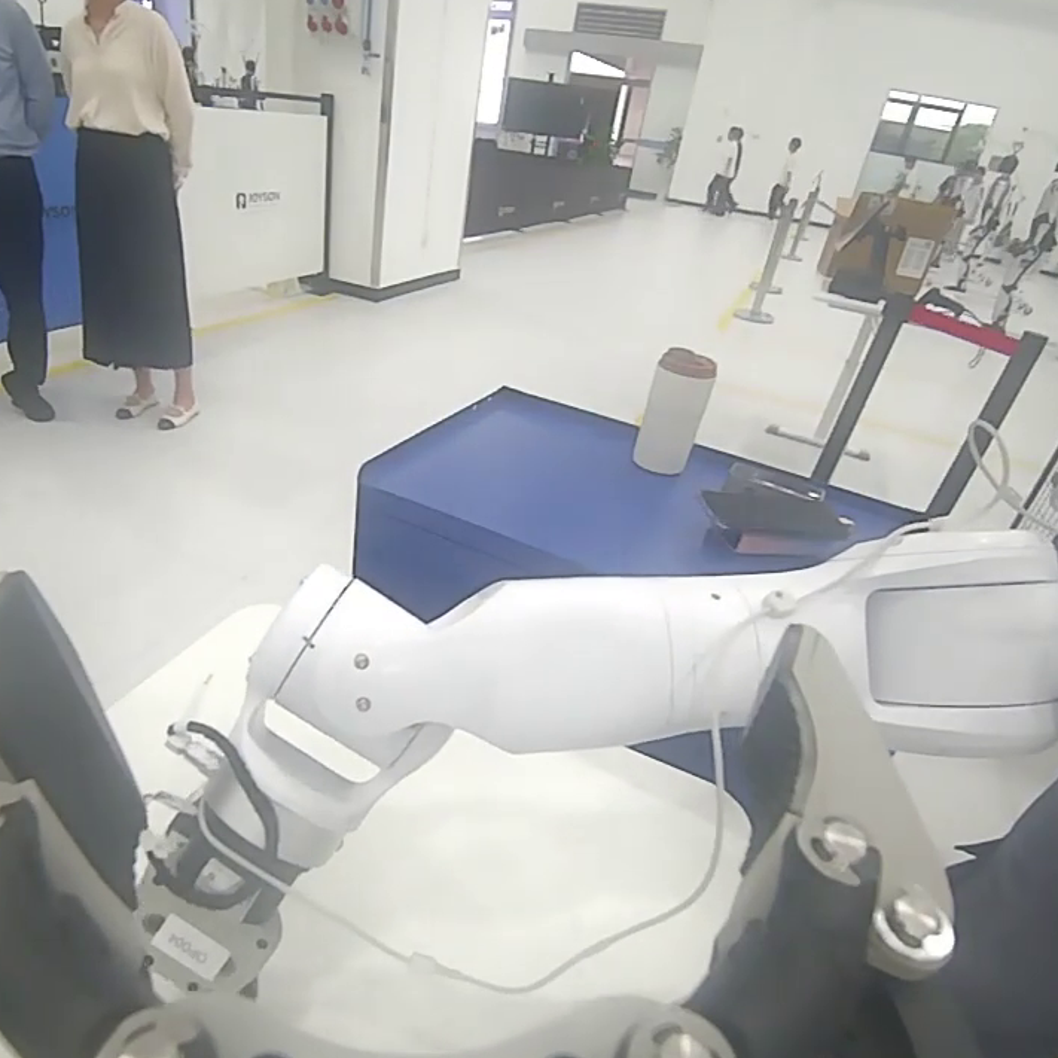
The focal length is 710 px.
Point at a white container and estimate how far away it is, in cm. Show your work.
Pixel: (682, 383)
Endpoints: (653, 470), (693, 353)
Span in the image = sqrt((693 - 653)**2 + (470 - 353)**2) = 124 px
True span ~ 15.6 cm
Distance = focal length * true span / span in the image = 710 * 15.6 / 124 = 89.3 cm
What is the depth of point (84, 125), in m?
2.322
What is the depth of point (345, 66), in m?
4.037
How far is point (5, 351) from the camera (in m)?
3.088
